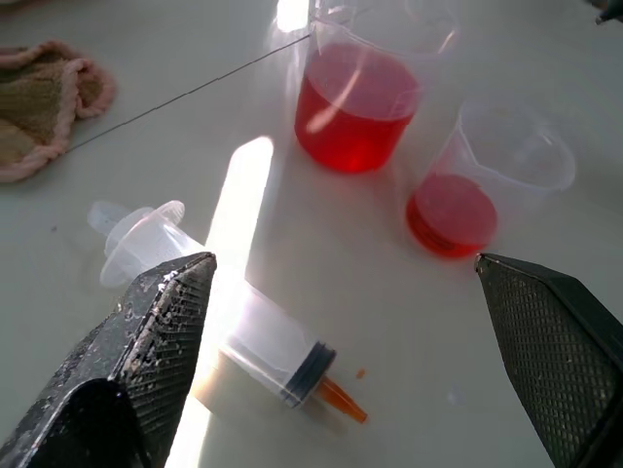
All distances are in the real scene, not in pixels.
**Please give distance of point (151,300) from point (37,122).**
283 mm.

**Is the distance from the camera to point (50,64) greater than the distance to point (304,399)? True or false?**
True.

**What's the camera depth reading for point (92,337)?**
65 mm.

